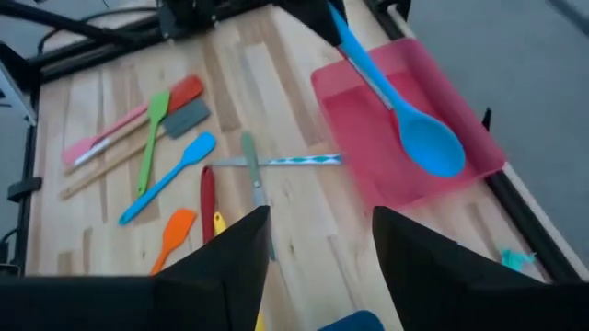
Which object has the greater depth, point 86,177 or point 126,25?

point 126,25

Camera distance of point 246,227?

8.4 centimeters

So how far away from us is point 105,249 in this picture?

47.1 centimeters

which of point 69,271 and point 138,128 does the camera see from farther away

point 138,128

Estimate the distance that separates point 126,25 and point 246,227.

76.4 centimeters

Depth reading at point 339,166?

47.8 centimeters

